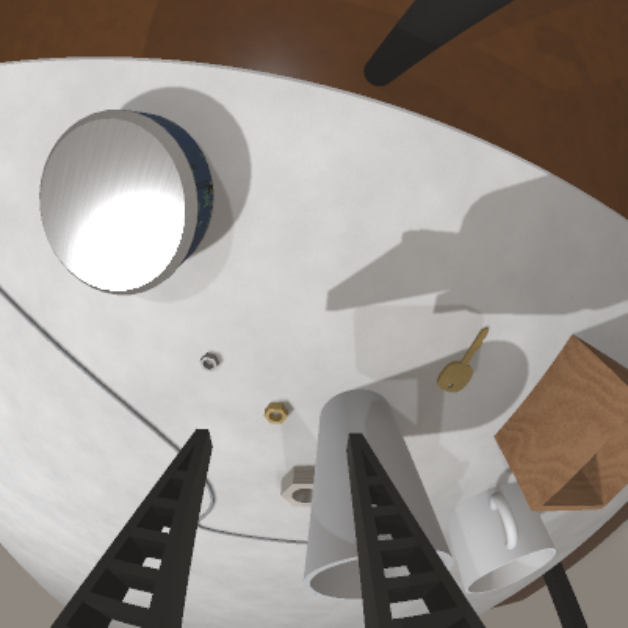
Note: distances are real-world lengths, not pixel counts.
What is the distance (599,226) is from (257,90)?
215 mm

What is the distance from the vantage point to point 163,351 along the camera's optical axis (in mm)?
201

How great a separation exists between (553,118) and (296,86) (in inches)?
49.36

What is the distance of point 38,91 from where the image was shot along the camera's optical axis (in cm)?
12.6

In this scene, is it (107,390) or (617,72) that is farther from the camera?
(617,72)

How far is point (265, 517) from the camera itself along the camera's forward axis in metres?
0.284

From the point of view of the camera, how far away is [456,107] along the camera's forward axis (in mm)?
894

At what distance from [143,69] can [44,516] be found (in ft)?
1.728

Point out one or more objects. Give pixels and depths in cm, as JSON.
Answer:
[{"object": "key", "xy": [461, 368], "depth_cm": 20.7}, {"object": "can", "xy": [126, 199], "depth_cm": 12.6}, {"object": "nut", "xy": [273, 415], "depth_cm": 22.1}, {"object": "cup", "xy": [337, 500], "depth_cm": 14.2}, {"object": "bin", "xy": [580, 426], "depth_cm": 17.0}]

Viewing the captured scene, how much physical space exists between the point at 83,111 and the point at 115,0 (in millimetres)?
1172

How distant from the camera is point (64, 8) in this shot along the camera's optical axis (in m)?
0.662

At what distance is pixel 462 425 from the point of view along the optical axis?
234 millimetres

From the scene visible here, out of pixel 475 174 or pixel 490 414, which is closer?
pixel 475 174

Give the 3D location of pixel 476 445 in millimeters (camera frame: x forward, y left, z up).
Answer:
(246, -128, -105)

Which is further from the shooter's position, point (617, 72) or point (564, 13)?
point (617, 72)

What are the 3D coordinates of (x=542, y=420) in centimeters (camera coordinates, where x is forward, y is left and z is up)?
(20.3, -15.8, -7.6)

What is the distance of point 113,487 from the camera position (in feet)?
0.896

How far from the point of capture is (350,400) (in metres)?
0.206
